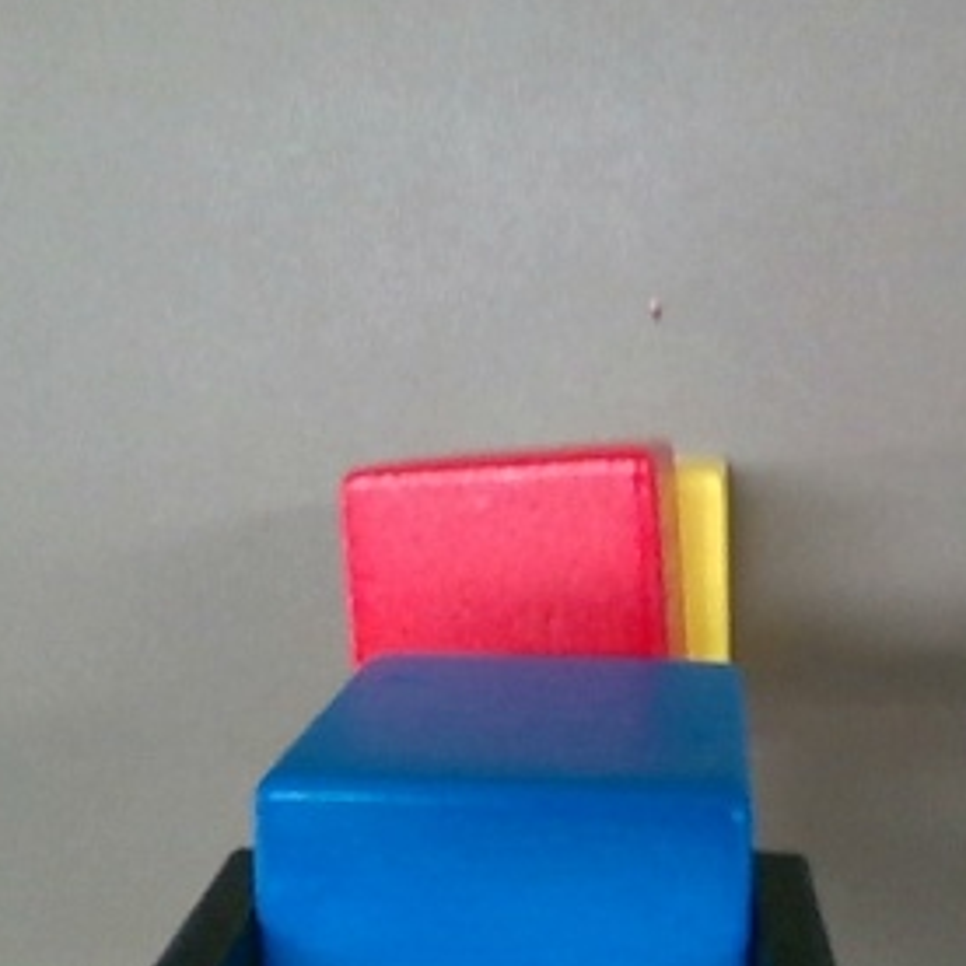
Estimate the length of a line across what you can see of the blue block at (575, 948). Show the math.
Physical span ≈ 4.9 cm
Edge pixels: (264, 948), (747, 948)
Span in pixels = 747 - 264 = 483 px
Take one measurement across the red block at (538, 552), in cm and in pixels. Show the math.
Physical span ≈ 4.8 cm
Edge pixels: (348, 557), (673, 550)
Span in pixels = √((673 - 348)² + (557 - 550)²) = 325 px
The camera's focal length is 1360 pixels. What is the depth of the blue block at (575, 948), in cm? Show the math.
Distance from the camera = focal length × physical span / span in pixels = 1360 × 4.9 / 483 = 13.8 cm
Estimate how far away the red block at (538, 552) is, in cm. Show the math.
Distance from the camera = focal length × physical span / span in pixels = 1360 × 4.8 / 325 = 20.1 cm
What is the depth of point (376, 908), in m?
0.137
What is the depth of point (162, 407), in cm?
30.9
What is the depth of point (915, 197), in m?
0.291
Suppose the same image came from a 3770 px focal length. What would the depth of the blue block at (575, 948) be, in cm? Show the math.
Distance from the camera = focal length × physical span / span in pixels = 3770 × 4.9 / 483 = 38.2 cm
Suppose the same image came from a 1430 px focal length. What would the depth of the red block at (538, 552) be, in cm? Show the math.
Distance from the camera = focal length × physical span / span in pixels = 1430 × 4.8 / 325 = 21.1 cm
